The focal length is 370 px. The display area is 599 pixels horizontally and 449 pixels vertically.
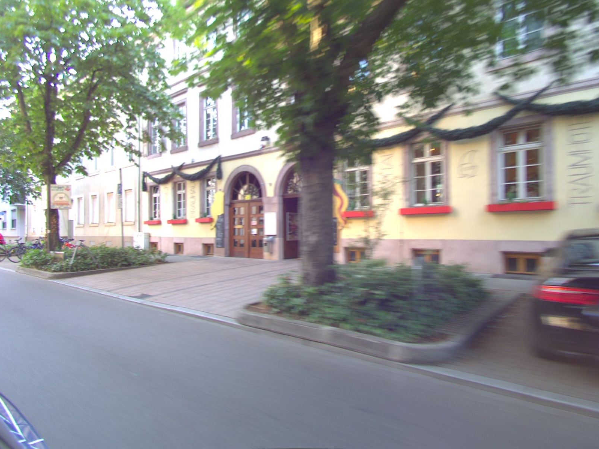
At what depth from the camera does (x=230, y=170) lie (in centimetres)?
1638

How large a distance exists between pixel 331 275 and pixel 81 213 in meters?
26.9

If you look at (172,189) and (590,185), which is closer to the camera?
(590,185)

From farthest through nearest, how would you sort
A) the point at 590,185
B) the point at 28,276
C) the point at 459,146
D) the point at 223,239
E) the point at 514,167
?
the point at 223,239 → the point at 28,276 → the point at 459,146 → the point at 514,167 → the point at 590,185

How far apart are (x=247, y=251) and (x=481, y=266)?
933 centimetres

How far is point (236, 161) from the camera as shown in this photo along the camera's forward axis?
16095mm

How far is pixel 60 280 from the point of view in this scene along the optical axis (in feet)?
37.8

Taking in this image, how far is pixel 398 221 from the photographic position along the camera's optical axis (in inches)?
442

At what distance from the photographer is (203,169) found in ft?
57.8

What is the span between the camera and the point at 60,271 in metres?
12.5

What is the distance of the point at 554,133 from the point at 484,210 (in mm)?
2297

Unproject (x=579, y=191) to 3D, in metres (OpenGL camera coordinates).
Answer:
(6.33, 0.74, -8.41)

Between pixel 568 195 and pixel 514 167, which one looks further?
pixel 514 167

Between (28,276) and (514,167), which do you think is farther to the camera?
(28,276)

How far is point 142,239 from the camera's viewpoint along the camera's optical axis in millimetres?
20557

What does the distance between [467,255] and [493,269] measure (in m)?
0.69

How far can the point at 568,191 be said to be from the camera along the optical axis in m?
8.54

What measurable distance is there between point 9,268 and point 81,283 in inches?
314

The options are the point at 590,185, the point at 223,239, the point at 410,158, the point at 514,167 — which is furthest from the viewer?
the point at 223,239

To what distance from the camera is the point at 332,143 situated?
5509 millimetres

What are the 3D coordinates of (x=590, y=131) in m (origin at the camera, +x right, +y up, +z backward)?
(6.50, 2.02, -8.29)

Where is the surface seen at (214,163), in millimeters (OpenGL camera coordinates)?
(-3870, 2699, -17027)

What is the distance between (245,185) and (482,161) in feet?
36.4
